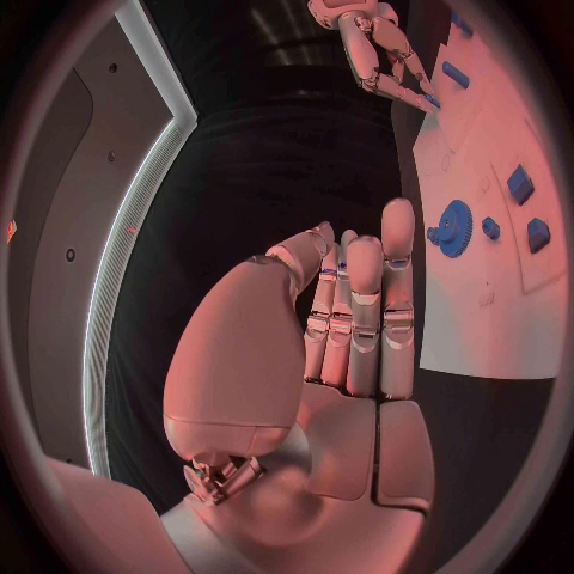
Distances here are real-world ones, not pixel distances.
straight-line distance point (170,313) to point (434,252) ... 97.0 cm
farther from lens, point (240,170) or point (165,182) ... Point (165,182)
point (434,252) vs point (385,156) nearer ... Point (434,252)
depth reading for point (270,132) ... 87.7 cm
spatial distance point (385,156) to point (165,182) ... 157.1 cm
